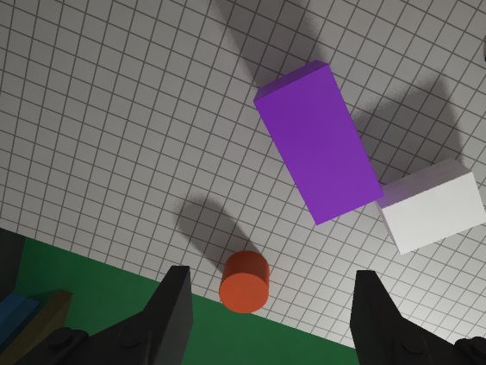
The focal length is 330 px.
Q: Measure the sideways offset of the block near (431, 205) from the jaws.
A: 0.11 m to the right.
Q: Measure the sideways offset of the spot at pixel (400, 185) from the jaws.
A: 0.10 m to the right.
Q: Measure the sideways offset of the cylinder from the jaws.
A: 0.02 m to the left.
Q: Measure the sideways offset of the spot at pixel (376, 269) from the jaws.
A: 0.09 m to the right.
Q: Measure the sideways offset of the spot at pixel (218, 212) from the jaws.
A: 0.05 m to the left.
